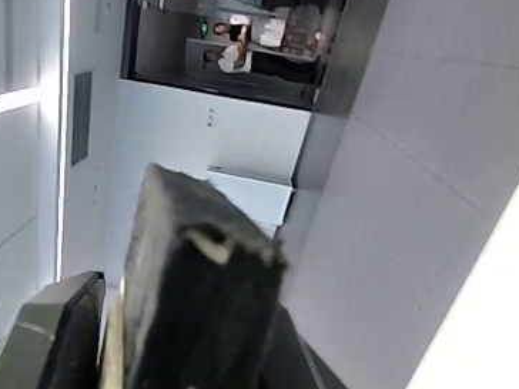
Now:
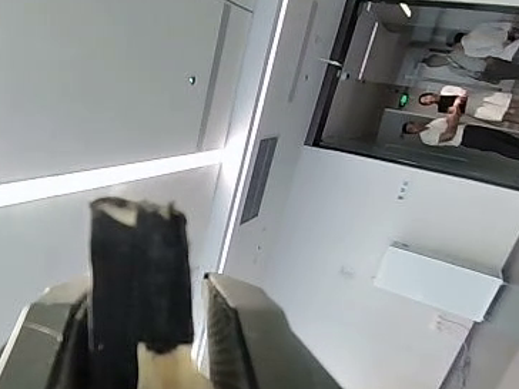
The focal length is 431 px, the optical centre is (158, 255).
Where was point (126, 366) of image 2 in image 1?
on the gripper
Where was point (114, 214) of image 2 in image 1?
moved
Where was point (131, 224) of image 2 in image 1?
moved
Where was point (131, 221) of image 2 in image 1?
moved
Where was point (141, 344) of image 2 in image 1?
moved
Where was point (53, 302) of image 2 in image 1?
on the gripper
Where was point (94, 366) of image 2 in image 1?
on the gripper
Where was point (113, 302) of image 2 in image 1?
on the gripper
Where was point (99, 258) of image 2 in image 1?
on the gripper
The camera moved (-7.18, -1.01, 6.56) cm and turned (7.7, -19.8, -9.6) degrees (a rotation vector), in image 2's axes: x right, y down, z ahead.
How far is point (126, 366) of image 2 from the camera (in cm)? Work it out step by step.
Match in image 1: it moves with the camera, so can't triangulate
Depth ≈ 7.2 cm
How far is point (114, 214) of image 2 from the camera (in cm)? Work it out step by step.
Match in image 1: it moved, so can't triangulate
Depth ≈ 7.7 cm
